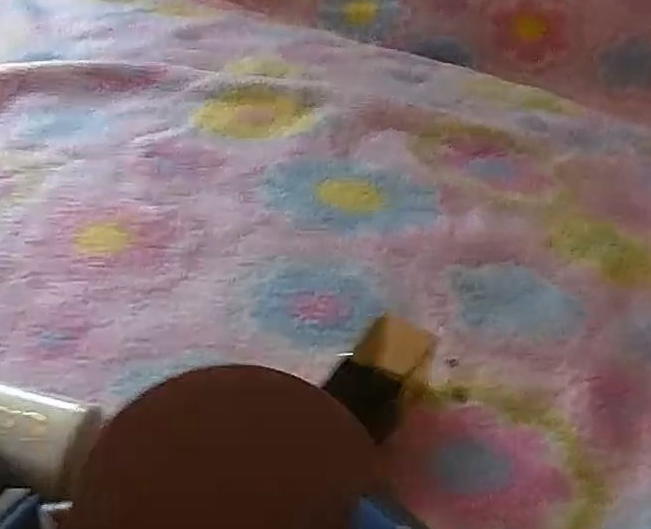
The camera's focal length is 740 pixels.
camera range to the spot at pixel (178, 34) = 17 inches
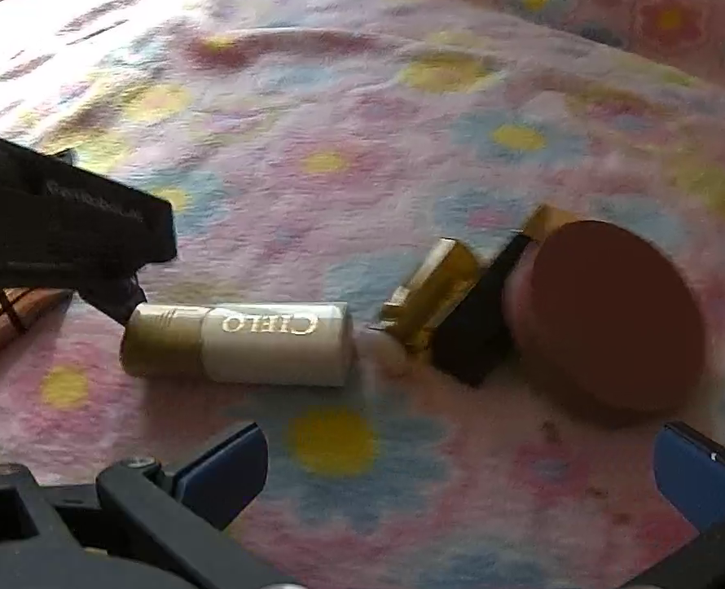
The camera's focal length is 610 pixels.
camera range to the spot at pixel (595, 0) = 18 inches
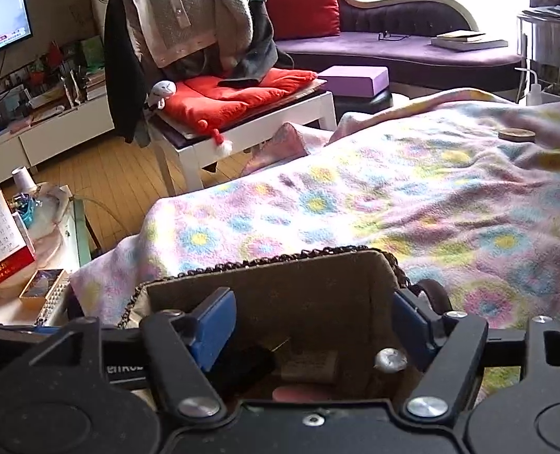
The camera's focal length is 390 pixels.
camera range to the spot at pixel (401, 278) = 10 inches
